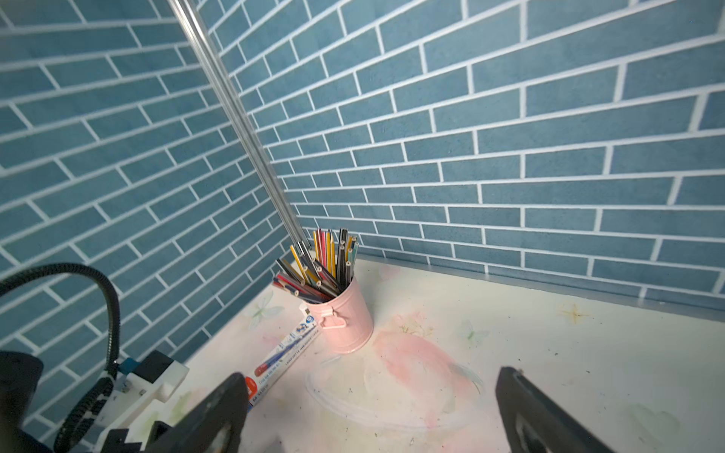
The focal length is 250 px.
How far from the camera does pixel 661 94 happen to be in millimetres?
269

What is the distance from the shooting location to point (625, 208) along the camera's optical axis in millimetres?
337

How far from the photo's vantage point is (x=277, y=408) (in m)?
0.406

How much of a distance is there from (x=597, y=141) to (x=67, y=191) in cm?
83.2

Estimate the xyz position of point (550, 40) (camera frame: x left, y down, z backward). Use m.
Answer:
(-0.211, -0.209, -0.292)

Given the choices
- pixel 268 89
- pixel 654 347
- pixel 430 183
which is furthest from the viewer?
pixel 268 89

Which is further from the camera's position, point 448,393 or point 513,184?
point 513,184

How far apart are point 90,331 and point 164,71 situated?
516 millimetres

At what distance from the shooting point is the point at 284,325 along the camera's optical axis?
556 mm

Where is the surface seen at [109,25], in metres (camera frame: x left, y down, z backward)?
(0.489, -0.372, -0.485)

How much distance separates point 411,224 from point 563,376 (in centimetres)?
33.8

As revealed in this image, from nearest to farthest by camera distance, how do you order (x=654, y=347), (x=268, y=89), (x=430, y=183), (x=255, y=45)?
(x=654, y=347)
(x=430, y=183)
(x=255, y=45)
(x=268, y=89)

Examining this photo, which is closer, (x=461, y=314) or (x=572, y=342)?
(x=572, y=342)

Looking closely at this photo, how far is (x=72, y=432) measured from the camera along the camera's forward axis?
0.657 ft

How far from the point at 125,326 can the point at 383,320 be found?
53.0 cm

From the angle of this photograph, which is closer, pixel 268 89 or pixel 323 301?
pixel 323 301

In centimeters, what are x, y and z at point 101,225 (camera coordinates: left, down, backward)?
(51.0, -1.8, -48.7)

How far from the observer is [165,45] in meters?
0.553

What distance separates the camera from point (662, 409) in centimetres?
27.1

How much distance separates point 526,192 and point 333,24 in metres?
0.400

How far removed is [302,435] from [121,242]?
1.632 feet

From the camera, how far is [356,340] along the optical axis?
0.439 m

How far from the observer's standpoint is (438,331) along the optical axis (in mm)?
429
